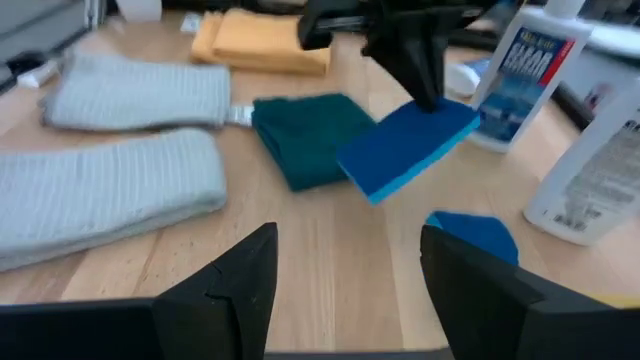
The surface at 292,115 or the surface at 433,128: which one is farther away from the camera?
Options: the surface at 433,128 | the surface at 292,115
the surface at 292,115

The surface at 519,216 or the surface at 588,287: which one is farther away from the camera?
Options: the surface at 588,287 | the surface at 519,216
the surface at 519,216

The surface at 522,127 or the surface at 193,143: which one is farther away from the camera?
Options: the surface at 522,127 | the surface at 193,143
the surface at 522,127

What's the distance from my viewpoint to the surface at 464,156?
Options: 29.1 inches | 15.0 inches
15.0 inches

